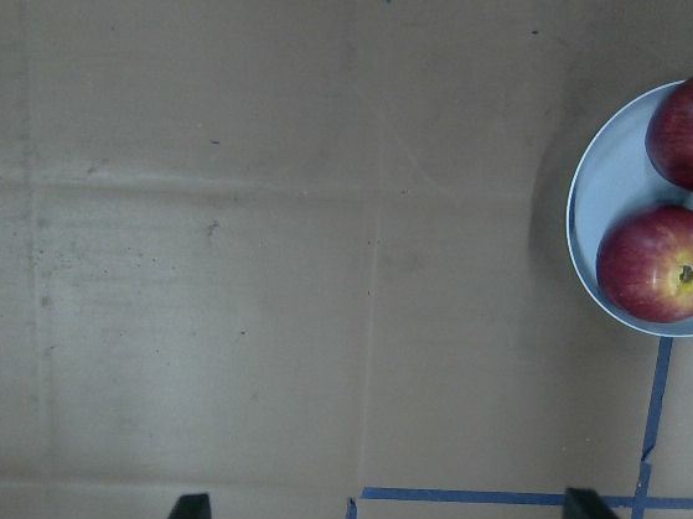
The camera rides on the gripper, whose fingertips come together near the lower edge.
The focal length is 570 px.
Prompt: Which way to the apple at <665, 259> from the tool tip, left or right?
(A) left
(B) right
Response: B

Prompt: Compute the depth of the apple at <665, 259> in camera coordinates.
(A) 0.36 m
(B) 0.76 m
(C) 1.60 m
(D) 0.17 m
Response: A

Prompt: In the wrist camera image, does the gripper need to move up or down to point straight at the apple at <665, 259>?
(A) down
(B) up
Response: B

